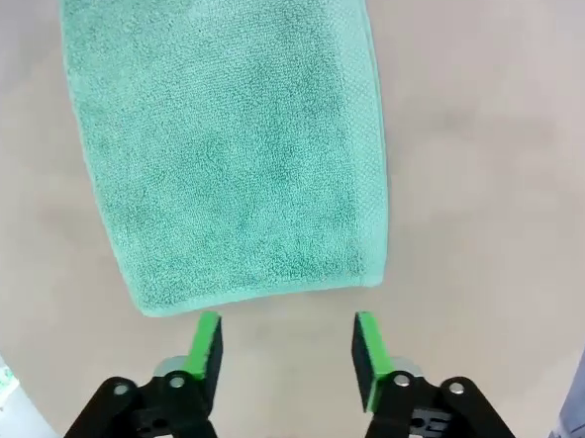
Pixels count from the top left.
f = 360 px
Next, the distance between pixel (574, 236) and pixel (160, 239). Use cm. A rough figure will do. The distance is about 30 cm.
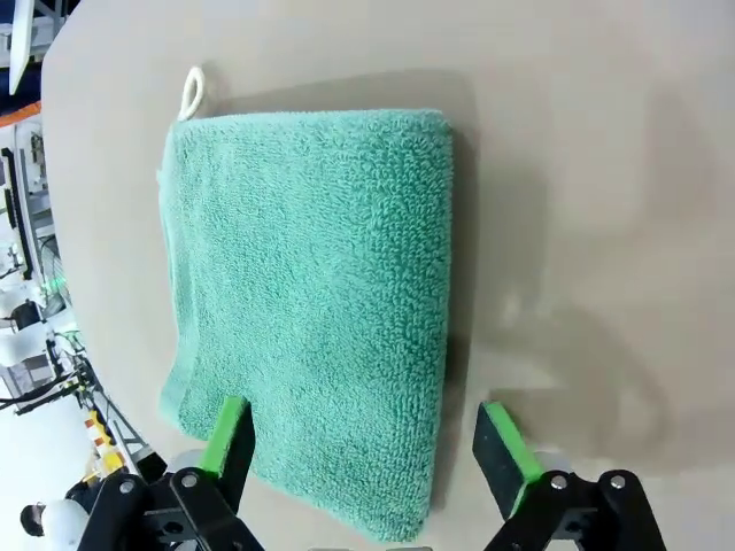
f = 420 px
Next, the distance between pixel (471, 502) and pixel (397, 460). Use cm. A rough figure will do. The distance is about 4 cm.
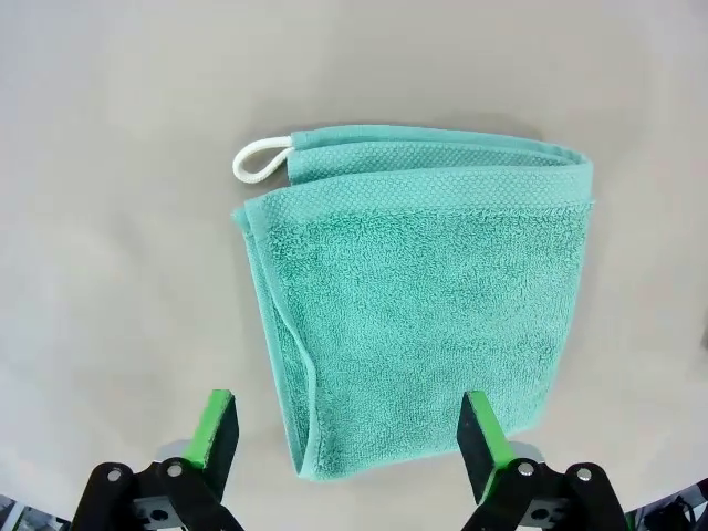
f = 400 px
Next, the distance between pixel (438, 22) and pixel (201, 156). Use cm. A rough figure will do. The distance is about 14 cm.
